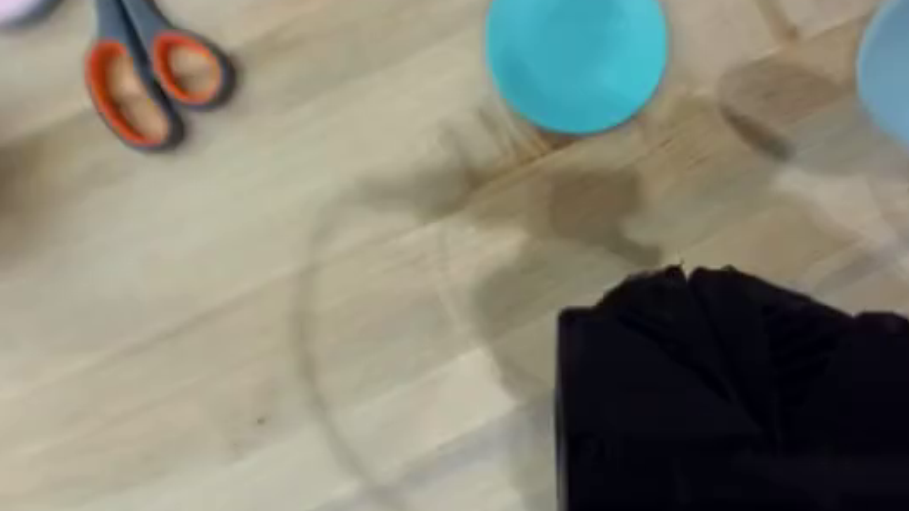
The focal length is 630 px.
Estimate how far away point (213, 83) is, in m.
0.383
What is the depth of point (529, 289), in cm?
40.2
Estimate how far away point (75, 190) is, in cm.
38.0
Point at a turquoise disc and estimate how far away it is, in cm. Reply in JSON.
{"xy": [576, 38], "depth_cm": 39.9}
